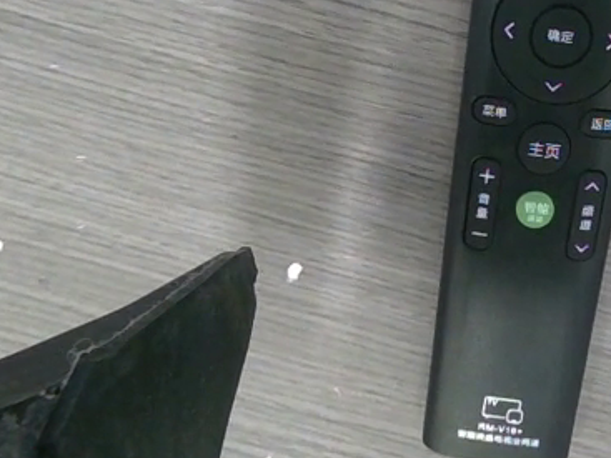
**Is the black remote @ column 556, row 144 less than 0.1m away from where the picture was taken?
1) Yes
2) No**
2)

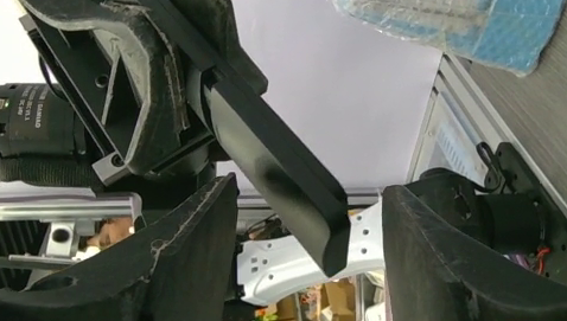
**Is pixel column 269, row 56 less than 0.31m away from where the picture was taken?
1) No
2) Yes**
1)

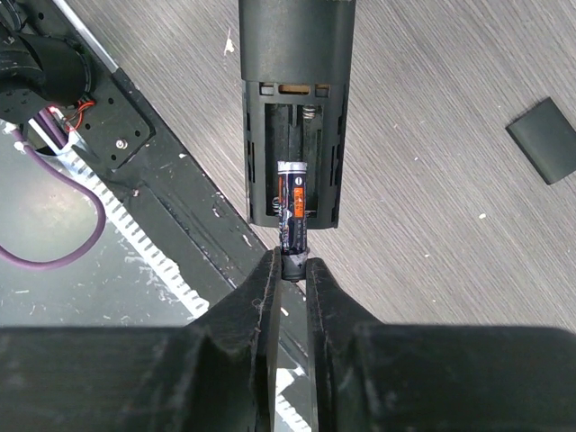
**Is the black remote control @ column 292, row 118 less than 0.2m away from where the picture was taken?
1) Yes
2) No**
1)

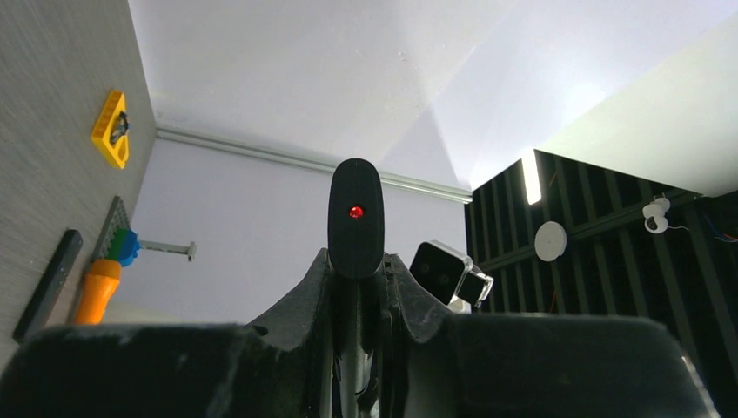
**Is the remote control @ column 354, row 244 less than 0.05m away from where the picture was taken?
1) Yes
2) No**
2)

